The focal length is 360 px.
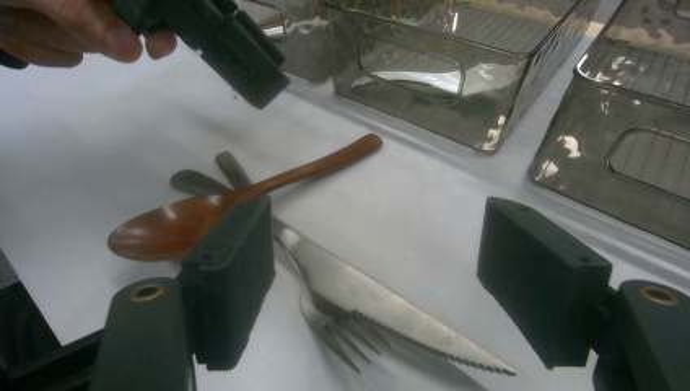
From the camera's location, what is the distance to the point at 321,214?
0.23 m

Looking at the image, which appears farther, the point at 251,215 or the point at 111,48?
the point at 111,48

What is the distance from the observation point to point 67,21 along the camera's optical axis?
154mm

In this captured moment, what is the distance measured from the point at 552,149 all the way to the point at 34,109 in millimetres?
423

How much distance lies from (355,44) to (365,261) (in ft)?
0.54

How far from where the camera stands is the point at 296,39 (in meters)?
0.31

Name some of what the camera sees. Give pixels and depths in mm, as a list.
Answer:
- steel knife (391,313): 163 mm

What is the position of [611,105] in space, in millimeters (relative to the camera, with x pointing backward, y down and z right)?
(-175, -45, 133)

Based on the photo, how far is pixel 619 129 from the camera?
179mm

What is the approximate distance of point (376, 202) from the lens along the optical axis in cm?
23.0

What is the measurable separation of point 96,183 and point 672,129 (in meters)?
0.34

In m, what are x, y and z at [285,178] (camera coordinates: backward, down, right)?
(-0.230, -0.011, -0.038)

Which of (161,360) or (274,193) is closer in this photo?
(161,360)

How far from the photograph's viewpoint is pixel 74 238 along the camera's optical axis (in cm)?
22.0

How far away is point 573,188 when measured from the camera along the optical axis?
214 mm

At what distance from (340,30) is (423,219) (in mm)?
155

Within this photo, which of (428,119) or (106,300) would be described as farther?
(428,119)

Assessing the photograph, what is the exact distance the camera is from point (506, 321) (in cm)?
17.5
